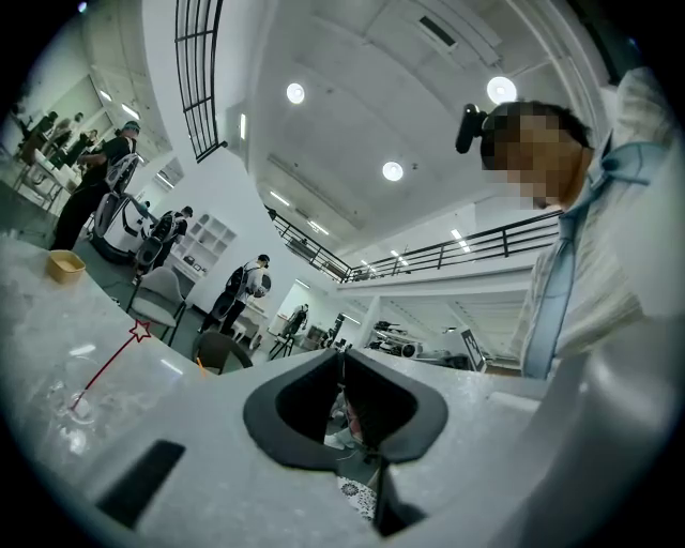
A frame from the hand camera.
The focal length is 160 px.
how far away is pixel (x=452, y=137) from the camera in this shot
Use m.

Around 2.727 m.

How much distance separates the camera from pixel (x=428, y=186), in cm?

Around 404.9 cm.

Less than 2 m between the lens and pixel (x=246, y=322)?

No.

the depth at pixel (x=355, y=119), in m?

Around 3.327 m.

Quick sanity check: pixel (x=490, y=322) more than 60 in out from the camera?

Yes.

